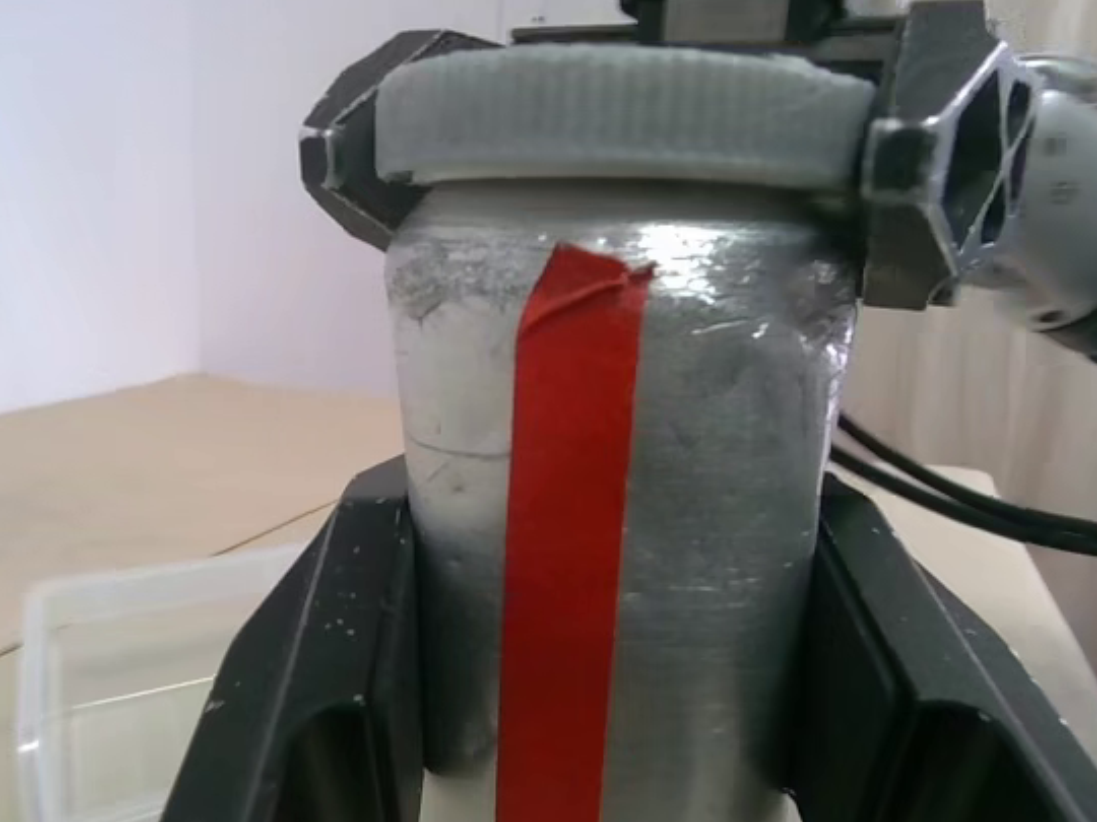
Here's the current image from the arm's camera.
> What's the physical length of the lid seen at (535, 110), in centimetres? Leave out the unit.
3.9
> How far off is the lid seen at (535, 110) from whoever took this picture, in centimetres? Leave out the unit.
6.0
